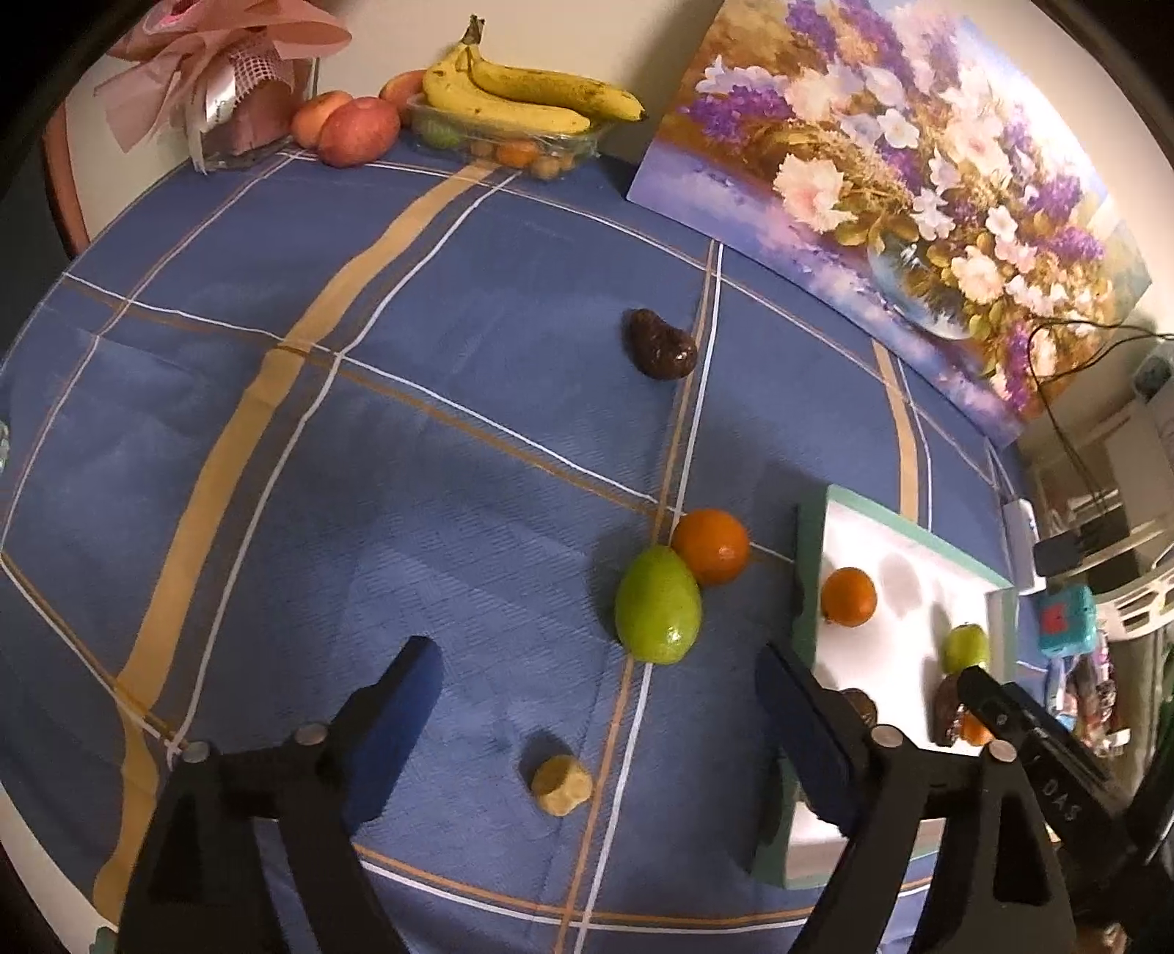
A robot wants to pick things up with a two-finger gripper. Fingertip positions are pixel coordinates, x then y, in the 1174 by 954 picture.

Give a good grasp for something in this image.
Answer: [[602, 676], [682, 546]]

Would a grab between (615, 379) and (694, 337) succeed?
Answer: Yes

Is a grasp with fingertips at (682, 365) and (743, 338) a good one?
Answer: No

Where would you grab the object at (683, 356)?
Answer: [[602, 349], [700, 344]]

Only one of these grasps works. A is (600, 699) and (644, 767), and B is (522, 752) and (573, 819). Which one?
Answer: B

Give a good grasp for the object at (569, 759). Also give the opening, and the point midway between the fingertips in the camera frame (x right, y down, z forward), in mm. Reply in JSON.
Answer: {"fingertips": [[516, 815], [597, 745]], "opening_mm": 46, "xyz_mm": [-15, 109, 161]}

